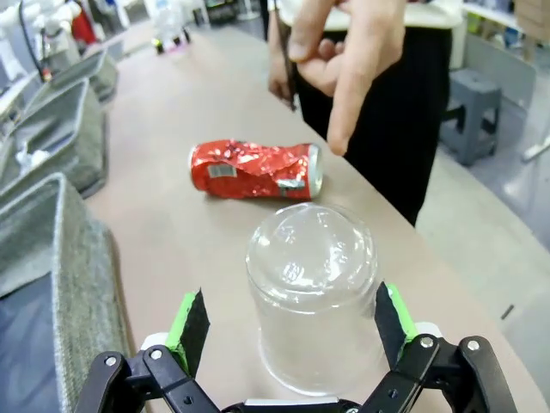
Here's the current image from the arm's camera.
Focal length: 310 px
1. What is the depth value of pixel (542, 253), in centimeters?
It's about 108.6cm away.
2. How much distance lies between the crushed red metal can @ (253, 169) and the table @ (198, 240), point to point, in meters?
Straight line: 0.083m.
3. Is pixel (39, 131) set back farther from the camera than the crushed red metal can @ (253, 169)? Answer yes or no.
Yes.
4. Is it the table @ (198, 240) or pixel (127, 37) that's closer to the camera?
The table @ (198, 240) is closest.
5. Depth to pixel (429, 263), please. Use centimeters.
Estimated at 22.7cm.
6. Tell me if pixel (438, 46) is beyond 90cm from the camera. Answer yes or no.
No.
